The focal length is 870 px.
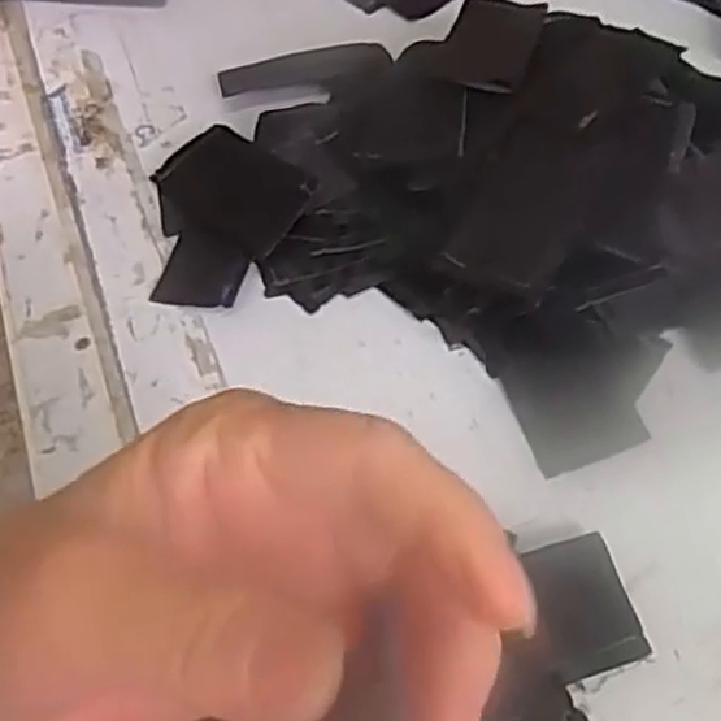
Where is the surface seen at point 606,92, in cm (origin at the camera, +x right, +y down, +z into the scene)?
(13.5, -14.8, 46.1)

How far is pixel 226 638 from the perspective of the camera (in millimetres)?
144

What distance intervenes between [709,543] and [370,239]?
23.2 cm

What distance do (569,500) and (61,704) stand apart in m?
0.27

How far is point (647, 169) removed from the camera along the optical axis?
0.43m

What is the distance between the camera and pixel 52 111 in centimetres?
58.8

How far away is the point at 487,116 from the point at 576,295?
0.357 ft

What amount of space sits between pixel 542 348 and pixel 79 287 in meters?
0.26

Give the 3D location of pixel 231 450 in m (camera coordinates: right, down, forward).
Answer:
(-0.024, 0.016, 0.171)

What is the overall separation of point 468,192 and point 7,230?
279 mm

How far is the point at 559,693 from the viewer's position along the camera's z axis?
347 mm

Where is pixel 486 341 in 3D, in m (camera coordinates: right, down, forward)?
(0.066, -0.011, 0.449)

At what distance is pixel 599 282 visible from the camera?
0.45m

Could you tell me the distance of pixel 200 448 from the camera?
172mm

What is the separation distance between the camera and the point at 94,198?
1.771 ft

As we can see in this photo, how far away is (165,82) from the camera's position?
0.59 metres

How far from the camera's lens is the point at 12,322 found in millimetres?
486

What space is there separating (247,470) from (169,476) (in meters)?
0.01
